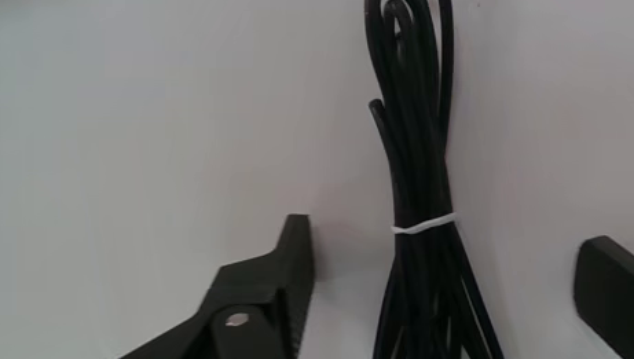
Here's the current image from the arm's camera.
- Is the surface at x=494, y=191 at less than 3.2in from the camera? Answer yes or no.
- No.
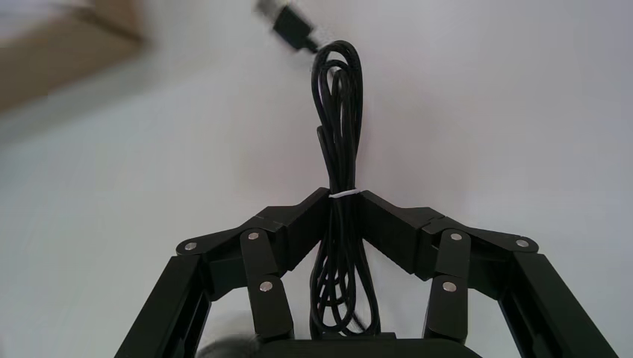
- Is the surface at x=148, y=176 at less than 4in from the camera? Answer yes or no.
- No.
